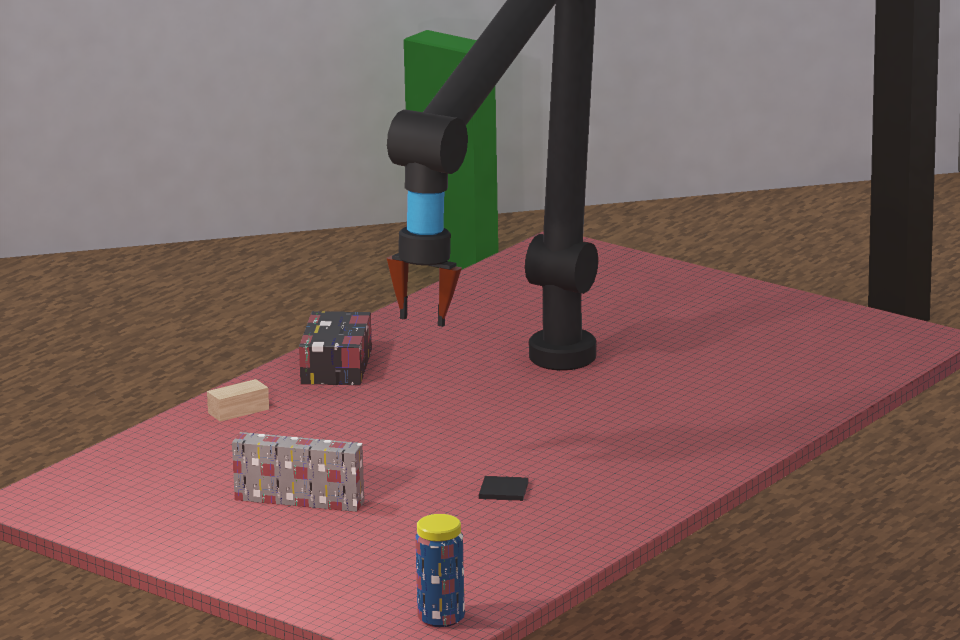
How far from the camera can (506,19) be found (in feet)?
16.85

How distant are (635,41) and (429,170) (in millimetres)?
2943

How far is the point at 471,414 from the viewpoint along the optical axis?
5.31 metres

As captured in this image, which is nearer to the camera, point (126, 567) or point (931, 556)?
point (126, 567)

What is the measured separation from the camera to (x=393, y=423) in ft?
17.33

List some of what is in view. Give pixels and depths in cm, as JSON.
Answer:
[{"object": "box", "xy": [335, 348], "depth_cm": 540.5}]

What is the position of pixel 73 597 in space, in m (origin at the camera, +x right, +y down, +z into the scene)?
(-0.727, 0.496, 6.126)

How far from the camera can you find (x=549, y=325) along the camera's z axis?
546.8 cm

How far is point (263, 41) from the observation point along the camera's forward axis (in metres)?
7.68

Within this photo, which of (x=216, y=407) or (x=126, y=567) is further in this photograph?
(x=216, y=407)

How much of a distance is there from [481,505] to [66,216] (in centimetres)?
293.3

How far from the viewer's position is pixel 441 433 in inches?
206.45

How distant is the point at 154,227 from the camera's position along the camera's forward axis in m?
7.79

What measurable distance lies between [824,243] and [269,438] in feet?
9.67

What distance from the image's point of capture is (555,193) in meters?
5.40

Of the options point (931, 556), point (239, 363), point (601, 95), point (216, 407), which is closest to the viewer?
point (216, 407)

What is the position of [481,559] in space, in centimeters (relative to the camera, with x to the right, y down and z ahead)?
(0.2, 33.8, 483.0)

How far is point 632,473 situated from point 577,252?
462 millimetres
